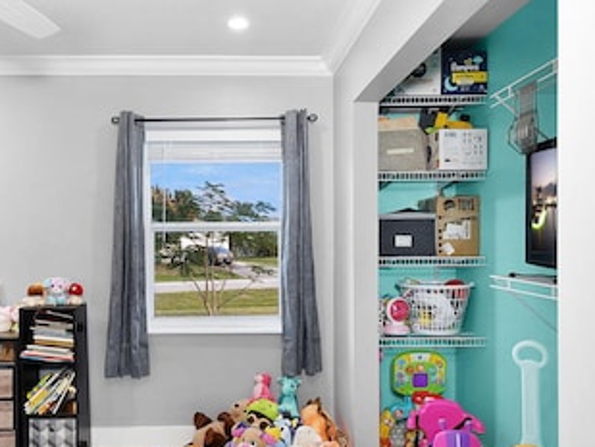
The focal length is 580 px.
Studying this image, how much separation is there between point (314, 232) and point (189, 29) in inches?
56.5

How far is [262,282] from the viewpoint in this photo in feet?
12.7

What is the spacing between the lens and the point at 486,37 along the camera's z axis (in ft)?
11.3

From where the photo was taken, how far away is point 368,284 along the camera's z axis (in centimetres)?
323

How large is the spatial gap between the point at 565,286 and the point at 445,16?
54.9 inches

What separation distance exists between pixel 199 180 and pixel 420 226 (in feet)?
4.72

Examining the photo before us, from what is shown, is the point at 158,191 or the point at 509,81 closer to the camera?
the point at 509,81

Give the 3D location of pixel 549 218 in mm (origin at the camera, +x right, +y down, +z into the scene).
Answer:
(1016, -12, 2488)

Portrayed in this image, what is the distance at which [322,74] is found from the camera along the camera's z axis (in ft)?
12.5

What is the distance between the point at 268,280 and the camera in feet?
12.7

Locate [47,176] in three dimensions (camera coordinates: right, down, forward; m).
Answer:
(-1.62, -0.30, 3.59)

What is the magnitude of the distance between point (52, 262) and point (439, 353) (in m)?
2.51

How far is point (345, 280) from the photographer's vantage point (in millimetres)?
3419

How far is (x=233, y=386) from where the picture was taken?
3700 mm

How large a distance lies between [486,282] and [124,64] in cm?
257

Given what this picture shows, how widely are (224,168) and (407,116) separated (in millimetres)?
1194

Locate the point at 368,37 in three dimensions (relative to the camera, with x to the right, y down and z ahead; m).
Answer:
(0.33, -0.89, 2.88)

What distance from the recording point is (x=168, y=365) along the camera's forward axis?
3.65 metres

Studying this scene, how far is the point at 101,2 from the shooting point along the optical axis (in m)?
2.79
